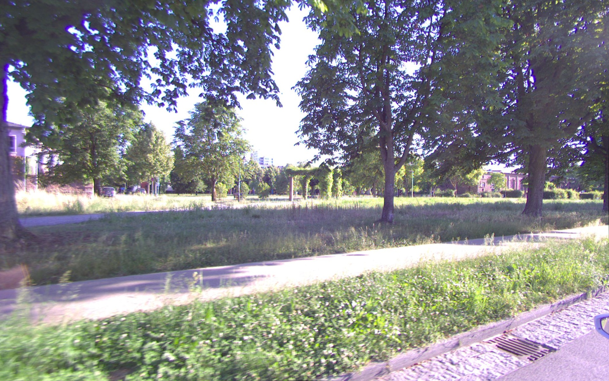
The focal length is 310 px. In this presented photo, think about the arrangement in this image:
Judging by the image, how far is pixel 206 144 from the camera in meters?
29.8

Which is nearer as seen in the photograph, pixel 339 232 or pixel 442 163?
pixel 339 232

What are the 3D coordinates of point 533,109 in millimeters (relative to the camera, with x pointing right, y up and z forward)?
(8959, 3151, 12357)

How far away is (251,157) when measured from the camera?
32.5 m

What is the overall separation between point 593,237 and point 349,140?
8792mm

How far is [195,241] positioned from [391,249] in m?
4.31

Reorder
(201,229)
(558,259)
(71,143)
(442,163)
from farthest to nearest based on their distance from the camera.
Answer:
(71,143), (442,163), (201,229), (558,259)

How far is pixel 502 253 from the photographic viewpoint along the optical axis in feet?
18.8

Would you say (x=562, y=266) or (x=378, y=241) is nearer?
(x=562, y=266)

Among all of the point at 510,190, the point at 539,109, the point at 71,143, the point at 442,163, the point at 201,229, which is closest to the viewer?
the point at 201,229

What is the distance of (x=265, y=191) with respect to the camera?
178 ft

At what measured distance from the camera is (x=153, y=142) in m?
43.7

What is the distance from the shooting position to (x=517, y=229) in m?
11.0

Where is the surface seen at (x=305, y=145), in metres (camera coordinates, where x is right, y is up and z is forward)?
(-0.06, 1.90, 12.99)

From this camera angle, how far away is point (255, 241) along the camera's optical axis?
6.78 meters

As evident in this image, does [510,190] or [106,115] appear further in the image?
[510,190]

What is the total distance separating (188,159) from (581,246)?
27783mm

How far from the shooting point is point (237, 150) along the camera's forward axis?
34758mm

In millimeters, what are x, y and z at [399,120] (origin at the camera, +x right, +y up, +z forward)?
(3203, 2410, 10834)

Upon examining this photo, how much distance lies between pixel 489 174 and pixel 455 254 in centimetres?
7451

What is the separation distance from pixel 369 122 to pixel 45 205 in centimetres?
1431

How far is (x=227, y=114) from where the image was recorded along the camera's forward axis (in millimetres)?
9046

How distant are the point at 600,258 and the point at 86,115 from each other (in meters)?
33.1
